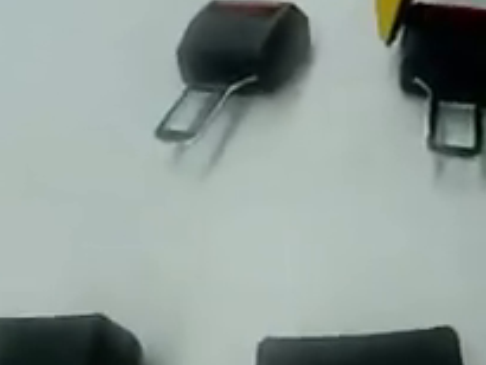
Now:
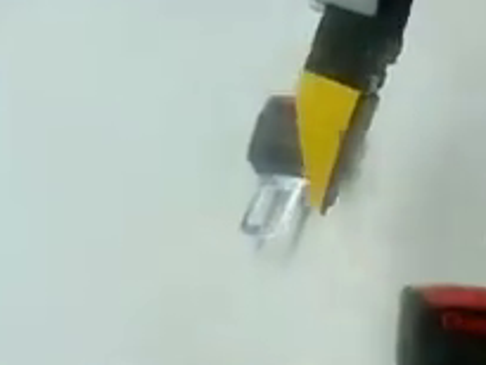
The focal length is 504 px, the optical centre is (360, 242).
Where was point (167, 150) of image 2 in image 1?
[99, 71]
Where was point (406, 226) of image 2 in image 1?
[353, 133]
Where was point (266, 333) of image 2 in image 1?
[177, 251]
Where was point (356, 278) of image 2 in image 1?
[289, 188]
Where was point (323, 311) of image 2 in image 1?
[246, 226]
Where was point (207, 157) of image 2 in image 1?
[139, 74]
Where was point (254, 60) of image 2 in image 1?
out of view
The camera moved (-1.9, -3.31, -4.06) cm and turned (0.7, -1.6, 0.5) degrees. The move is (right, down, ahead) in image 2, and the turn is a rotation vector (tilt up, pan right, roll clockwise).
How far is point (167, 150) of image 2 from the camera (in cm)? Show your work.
Match in image 1: (99, 71)
Lens distortion: too large to triangulate
Depth ≈ 27.5 cm
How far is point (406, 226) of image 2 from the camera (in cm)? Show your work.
Match in image 1: (353, 133)
Lens distortion: small
Corrected for the turn = (353, 133) rotated by (-0.7, 1.6, -0.5) degrees = (366, 139)
Disparity in y = 139 - 226 = -87 px
Pixels from centre = 139 - 242 = -103 px
Depth = (focal length * move down - pixels from centre * move ahead) / disparity = (504 * (-3.31) - (-103) * (-4.06)) / (-87) = (-1668.24 - 418.18) / (-87) = -2086.42 / (-87) = 24.0 cm
